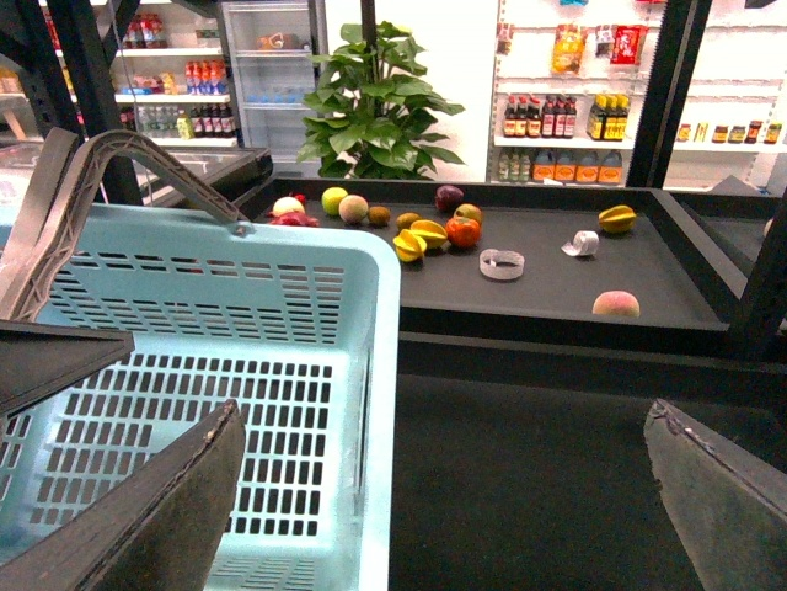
What's the distance from the claw tips to the basket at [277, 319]? Round it.
39 cm
